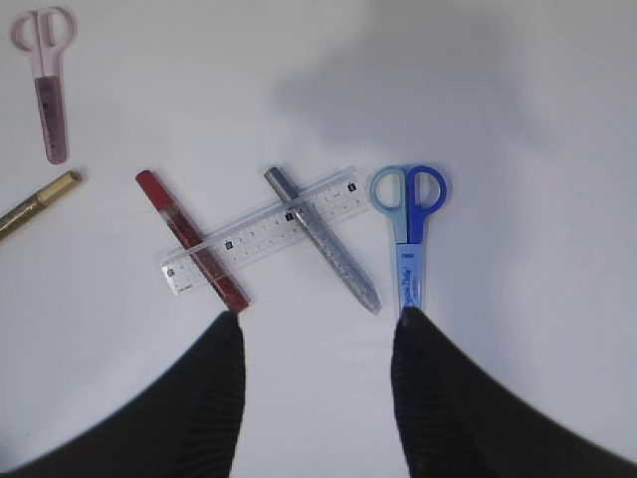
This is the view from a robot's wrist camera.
The spot at <483, 297> lies at roughly 0.348m from the camera.
The picture puts the spot at <474, 217> at a depth of 0.347m.
In this image, the depth of the spot at <398, 455> is roughly 0.362m.
Seen from the camera, the spot at <349, 431> lies at a depth of 0.367m.
